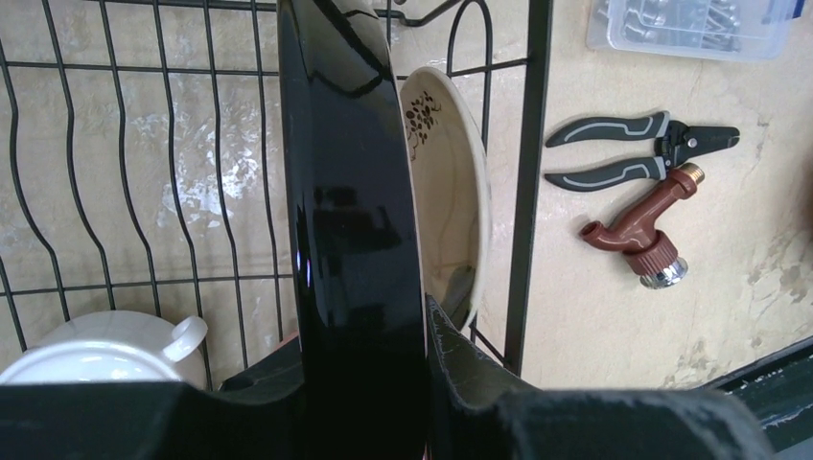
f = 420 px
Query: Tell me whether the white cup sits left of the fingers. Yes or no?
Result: Yes
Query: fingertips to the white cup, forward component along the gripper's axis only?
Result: Something like 0.029 m.
